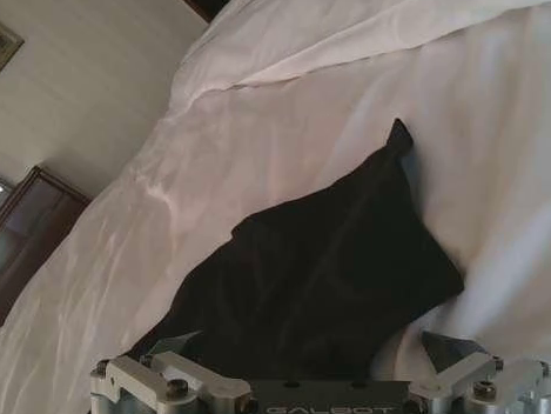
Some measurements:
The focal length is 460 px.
<question>Tell me the distance between the camera and the point at (129,260).</question>
<answer>0.66 metres</answer>
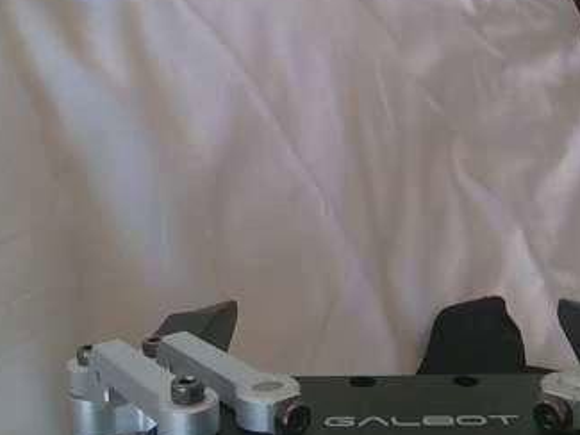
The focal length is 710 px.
<question>Tell me the distance between the camera and the point at (373,318).</question>
<answer>0.31 metres</answer>
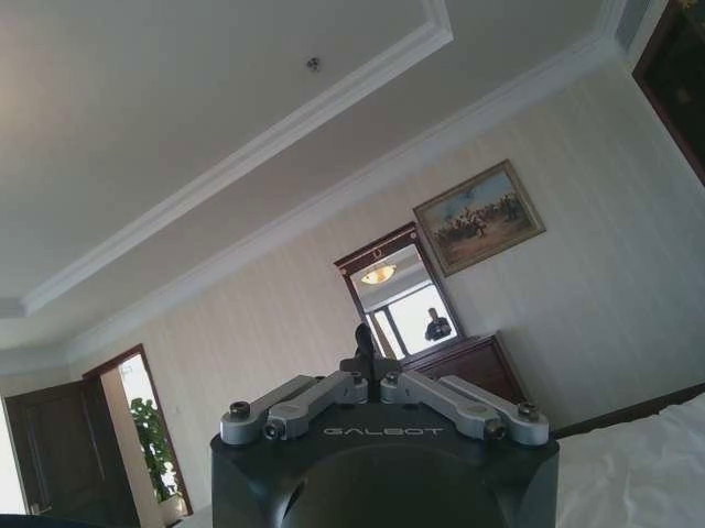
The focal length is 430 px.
<question>Tell me the distance between the camera and the point at (399,266).</question>
<answer>3.43 metres</answer>
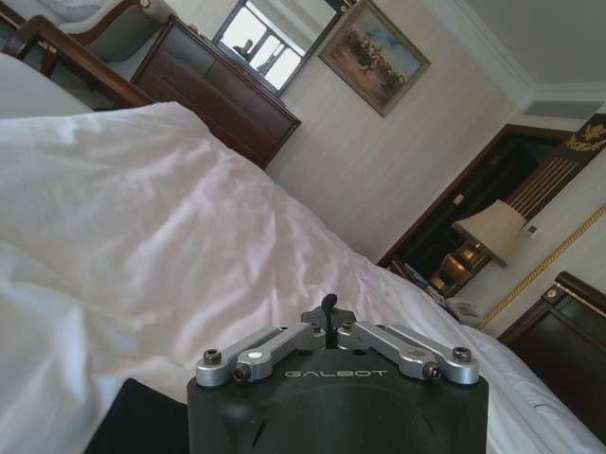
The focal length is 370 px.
<question>Tell me the distance between the camera and the point at (287,288).</question>
<answer>0.72 metres</answer>
